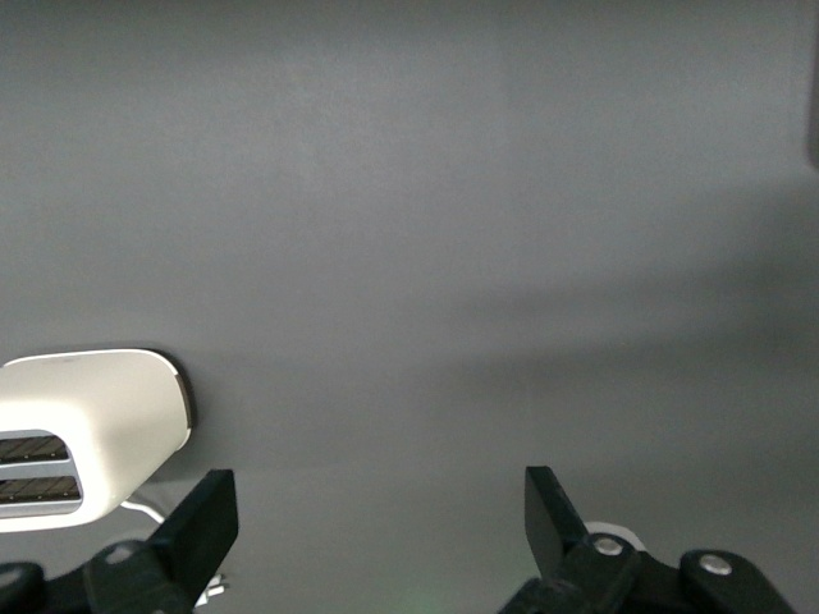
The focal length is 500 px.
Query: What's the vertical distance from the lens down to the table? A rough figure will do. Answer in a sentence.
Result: The camera is 0.54 meters above the table.
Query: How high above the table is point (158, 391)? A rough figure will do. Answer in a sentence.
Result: Point (158, 391) is 0.06 meters above the table.
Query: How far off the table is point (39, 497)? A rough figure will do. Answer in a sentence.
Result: Point (39, 497) is 0.15 meters above the table.
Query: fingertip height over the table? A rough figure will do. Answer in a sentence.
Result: To bring its tips level with the table, the hand must descend 0.40 meters.
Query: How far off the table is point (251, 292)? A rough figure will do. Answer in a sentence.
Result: Relative to the table, the height of point (251, 292) is 0.00 meters.
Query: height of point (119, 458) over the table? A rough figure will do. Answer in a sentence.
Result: Measured up from the table, point (119, 458) is at 0.14 meters.
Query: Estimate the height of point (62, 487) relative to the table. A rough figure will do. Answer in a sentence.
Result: Point (62, 487) is 0.15 meters above the table.
